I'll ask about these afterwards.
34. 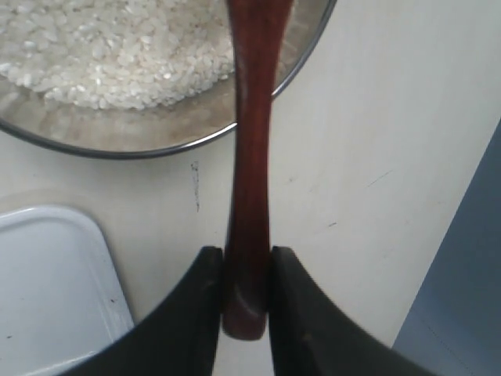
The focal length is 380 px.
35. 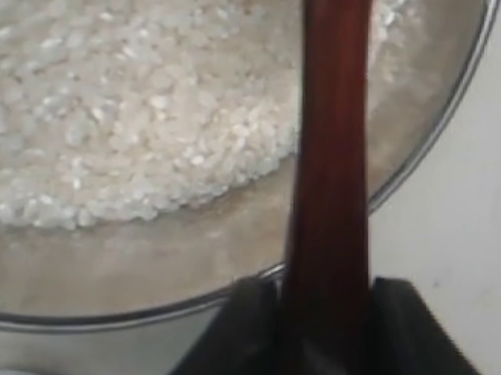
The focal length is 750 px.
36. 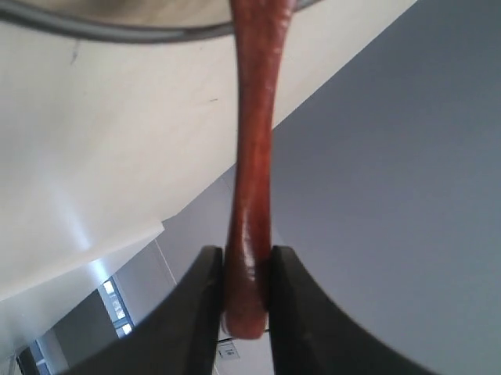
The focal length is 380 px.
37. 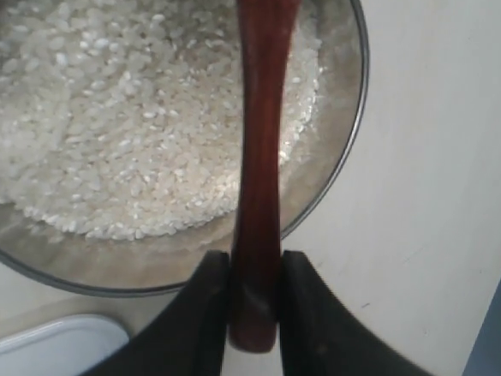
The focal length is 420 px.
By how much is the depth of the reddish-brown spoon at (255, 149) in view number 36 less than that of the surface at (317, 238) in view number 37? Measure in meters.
0.200
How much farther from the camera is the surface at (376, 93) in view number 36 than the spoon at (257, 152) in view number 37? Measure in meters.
0.541
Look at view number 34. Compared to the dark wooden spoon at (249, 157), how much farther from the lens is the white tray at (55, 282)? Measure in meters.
0.150
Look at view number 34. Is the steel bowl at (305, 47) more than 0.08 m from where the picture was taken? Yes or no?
Yes
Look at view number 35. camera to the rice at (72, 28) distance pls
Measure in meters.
0.157
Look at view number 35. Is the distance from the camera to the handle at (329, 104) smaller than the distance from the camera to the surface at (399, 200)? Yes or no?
Yes
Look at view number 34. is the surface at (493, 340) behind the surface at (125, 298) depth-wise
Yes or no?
Yes
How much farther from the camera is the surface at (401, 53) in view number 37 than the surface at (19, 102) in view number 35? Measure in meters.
0.083
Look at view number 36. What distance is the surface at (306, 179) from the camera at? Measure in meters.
0.767
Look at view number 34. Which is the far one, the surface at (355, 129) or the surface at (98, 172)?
surface at (355, 129)
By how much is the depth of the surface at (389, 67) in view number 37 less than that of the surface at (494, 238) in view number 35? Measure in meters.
0.052
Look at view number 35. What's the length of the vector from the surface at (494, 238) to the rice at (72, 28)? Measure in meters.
0.196
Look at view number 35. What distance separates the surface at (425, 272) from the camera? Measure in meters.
0.288
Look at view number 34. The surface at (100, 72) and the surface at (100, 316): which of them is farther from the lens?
surface at (100, 316)
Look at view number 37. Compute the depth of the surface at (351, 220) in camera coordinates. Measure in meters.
0.298
